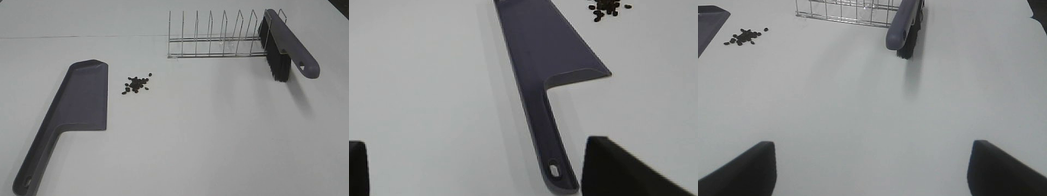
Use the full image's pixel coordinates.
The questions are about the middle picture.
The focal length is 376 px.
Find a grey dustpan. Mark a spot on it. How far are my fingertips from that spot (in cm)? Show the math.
Where the fingertips would meet: pixel (473, 165), depth ~ 12.1 cm
Grey dustpan: pixel (548, 46), depth ~ 48.4 cm
Ahead = object depth - fingertip depth = 48.4 - 12.1 = 36.3 cm
Right of the fingertips ~ 9.7 cm
Down from the fingertips ~ -5.8 cm
Total distance = sqrt(ahead**2 + right**2 + down**2) = sqrt(36.3**2 + 9.7**2 + (-5.8)**2) = 38.0 cm
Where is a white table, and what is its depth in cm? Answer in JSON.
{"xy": [398, 75], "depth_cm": 48.9}
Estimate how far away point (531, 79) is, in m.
0.45
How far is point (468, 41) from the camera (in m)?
0.51
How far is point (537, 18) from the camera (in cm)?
52.0
